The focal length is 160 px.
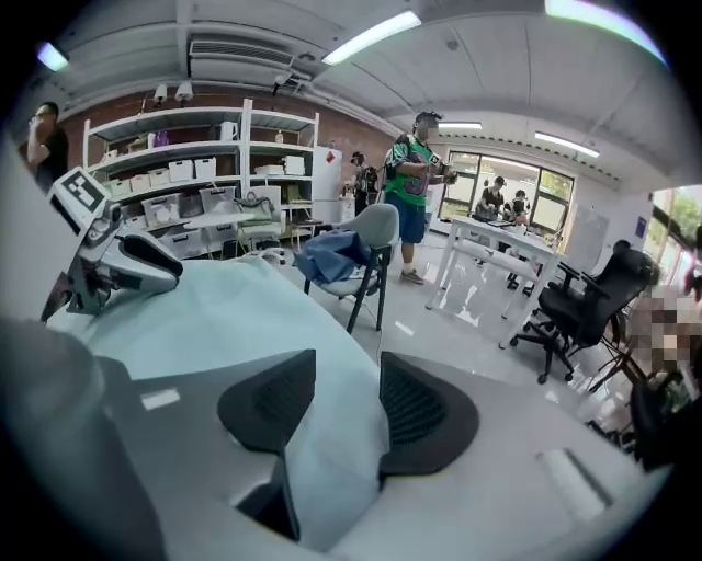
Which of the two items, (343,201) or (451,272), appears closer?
(451,272)

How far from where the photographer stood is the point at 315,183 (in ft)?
7.709

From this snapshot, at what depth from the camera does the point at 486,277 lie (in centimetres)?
212.2

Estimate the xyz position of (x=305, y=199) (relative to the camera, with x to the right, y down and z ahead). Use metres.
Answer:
(-0.707, -1.243, 2.505)

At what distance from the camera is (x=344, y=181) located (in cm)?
337.3

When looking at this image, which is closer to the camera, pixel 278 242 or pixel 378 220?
pixel 378 220

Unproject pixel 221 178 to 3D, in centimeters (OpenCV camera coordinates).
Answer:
(-151.5, -116.8, 150.2)

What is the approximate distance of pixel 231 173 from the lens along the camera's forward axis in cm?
196.4

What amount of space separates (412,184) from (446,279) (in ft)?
3.464

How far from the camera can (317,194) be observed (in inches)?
97.60

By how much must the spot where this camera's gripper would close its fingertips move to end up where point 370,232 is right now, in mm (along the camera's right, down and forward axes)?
(137, -325, 898)

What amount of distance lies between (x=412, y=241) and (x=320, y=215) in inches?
69.67

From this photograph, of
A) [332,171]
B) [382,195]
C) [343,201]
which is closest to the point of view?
[382,195]

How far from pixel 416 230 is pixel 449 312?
0.828 meters

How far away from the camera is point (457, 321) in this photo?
1267mm

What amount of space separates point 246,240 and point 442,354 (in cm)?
251.0

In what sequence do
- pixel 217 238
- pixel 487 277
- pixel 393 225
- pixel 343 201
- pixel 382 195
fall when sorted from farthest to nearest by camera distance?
1. pixel 343 201
2. pixel 487 277
3. pixel 217 238
4. pixel 382 195
5. pixel 393 225

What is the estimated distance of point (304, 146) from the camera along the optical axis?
2.243 meters

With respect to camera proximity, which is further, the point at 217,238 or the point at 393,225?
the point at 217,238

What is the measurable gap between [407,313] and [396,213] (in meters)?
0.841

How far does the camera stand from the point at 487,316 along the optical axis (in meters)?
1.336

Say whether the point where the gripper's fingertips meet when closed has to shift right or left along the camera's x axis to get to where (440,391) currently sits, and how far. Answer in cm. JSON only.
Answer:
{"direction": "right", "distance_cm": 3.9}

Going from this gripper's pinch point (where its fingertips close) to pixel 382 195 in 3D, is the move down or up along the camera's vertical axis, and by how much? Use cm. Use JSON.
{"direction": "up", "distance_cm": 81.7}

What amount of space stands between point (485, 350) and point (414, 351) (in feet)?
1.970

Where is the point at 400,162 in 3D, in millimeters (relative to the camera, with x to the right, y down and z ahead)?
(424, -937, 1176)

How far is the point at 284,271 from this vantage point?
1756mm

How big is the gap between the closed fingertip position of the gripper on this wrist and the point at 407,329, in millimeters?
1201
